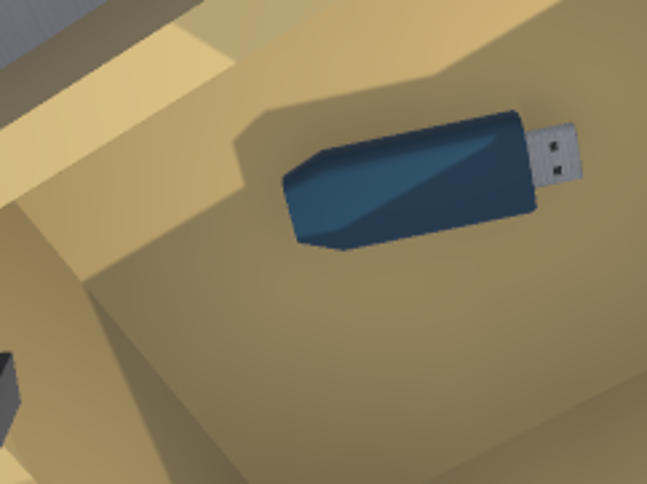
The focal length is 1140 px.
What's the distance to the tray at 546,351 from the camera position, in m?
0.171
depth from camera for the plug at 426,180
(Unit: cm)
15.1
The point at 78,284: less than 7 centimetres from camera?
No
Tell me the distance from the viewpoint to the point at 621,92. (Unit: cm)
15.2
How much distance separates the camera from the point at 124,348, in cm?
16.8
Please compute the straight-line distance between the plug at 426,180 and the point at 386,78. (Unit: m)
0.015
